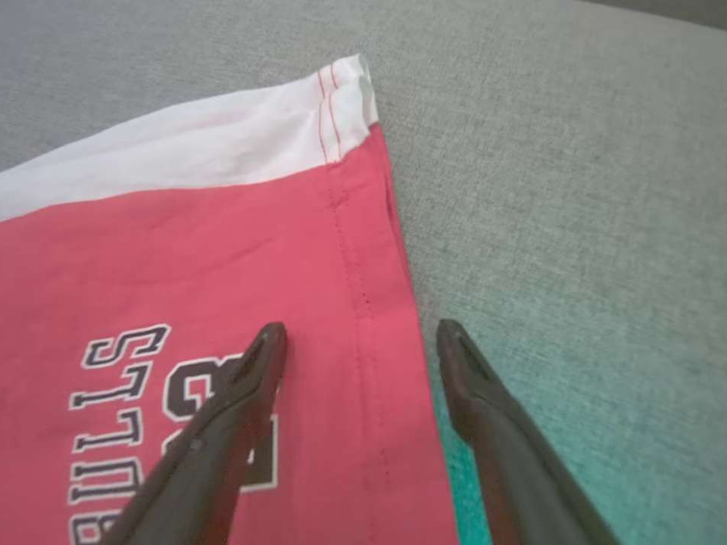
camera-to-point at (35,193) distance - 0.137 m
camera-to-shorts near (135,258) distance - 0.119 m
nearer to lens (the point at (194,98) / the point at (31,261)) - The point at (31,261)
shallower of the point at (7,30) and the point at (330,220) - The point at (330,220)
